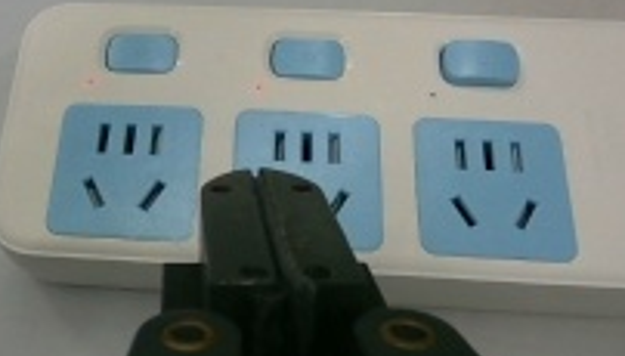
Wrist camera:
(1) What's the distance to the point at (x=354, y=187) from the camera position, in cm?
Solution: About 15.8 cm
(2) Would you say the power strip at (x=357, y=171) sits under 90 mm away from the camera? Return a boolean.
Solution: False
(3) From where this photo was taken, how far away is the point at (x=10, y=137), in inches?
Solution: About 6.0 in
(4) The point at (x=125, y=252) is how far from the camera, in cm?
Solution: About 14.5 cm
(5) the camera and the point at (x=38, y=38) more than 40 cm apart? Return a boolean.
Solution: False
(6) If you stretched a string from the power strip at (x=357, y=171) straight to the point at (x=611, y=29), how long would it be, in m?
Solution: About 0.079 m
